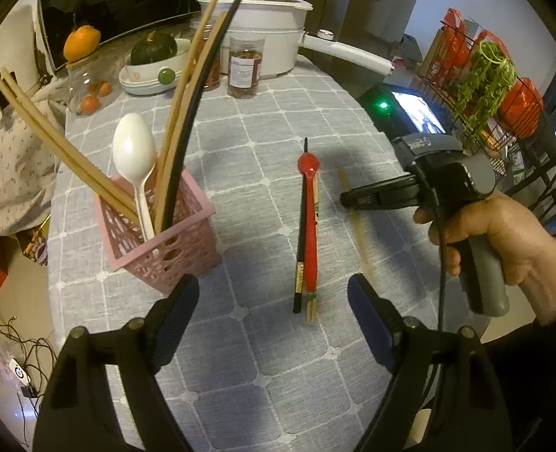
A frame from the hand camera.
**Question:** What is the distance between the camera and the spot at pixel [223, 187], in centimetres? Leave out the unit.
**Answer:** 26.0

**Question:** Distance from the white spoon @ [134, 153] to the green squash @ [151, 59], in centimetres? Leave out the unit.
**Answer:** 32.6

**Question:** Depth reading at the red spoon @ [308, 215], in centimetres? Leave out the unit.
**Answer:** 25.0

**Question:** The white spoon @ [134, 153] is how far from the camera, in centimetres? Leave out the unit.
**Answer:** 12.6

